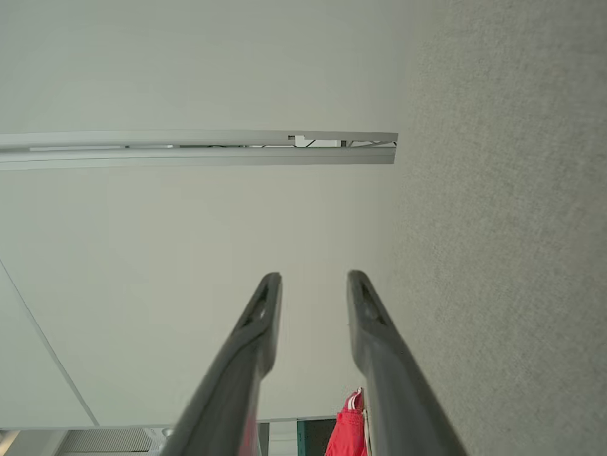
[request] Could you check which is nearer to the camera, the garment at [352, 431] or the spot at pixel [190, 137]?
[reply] The garment at [352, 431].
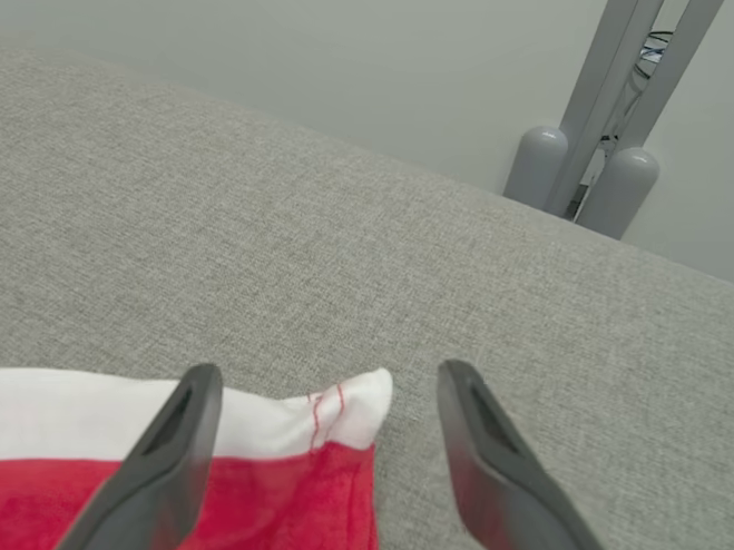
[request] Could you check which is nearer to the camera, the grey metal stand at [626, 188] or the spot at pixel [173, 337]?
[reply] The spot at pixel [173, 337].
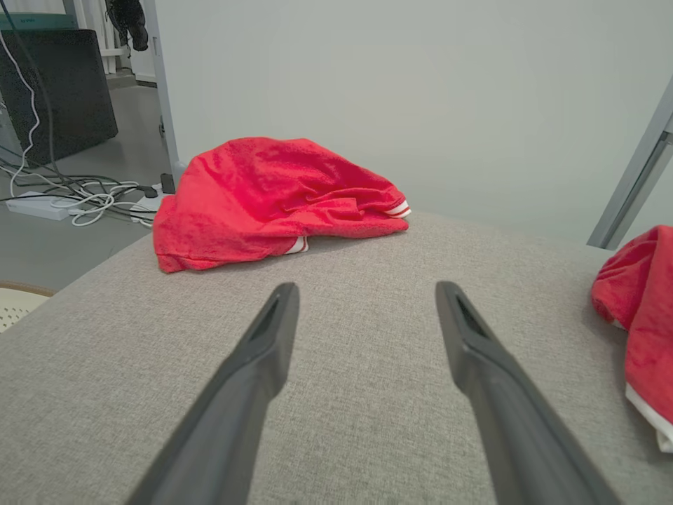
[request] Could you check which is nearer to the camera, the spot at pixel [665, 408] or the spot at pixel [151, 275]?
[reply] The spot at pixel [665, 408].
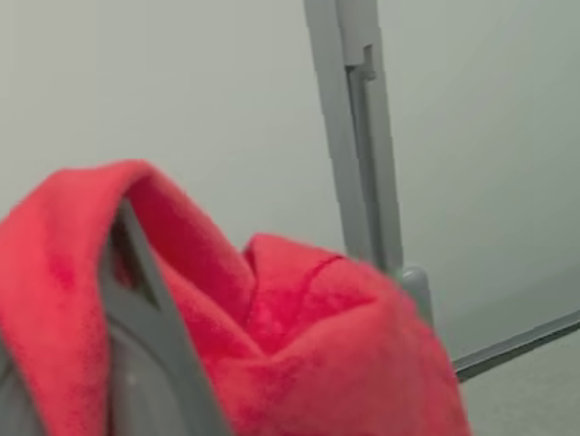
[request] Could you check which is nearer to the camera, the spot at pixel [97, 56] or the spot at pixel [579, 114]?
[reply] The spot at pixel [97, 56].
